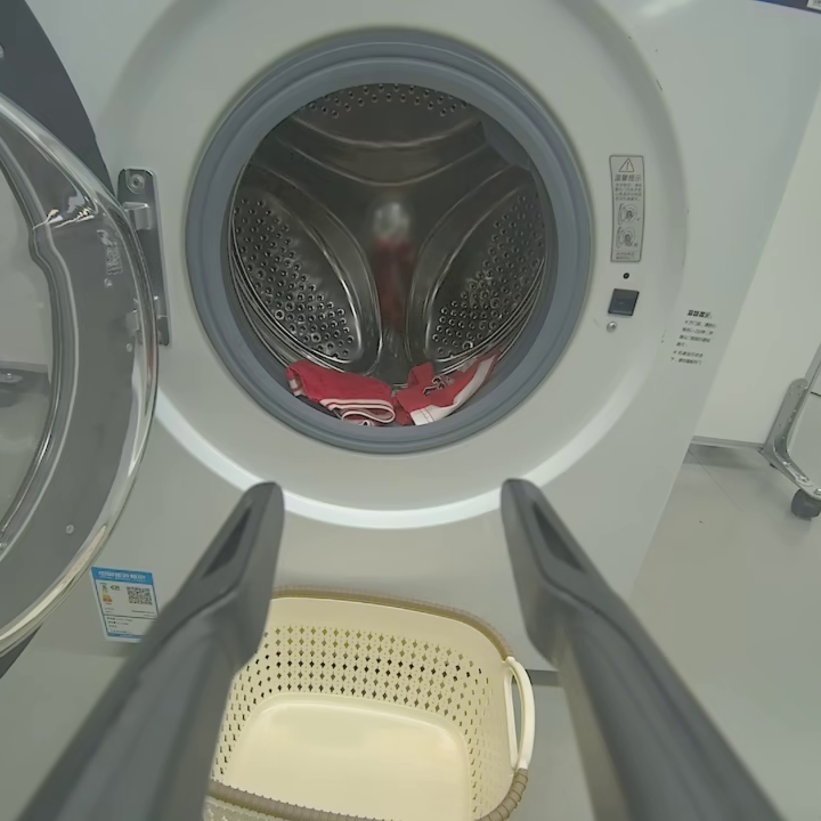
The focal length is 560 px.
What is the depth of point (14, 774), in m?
0.522
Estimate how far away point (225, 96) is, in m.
0.409
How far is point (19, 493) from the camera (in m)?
0.326
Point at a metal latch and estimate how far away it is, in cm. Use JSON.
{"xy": [135, 180], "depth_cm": 43.5}
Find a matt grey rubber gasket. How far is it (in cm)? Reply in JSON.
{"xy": [413, 58], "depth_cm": 39.3}
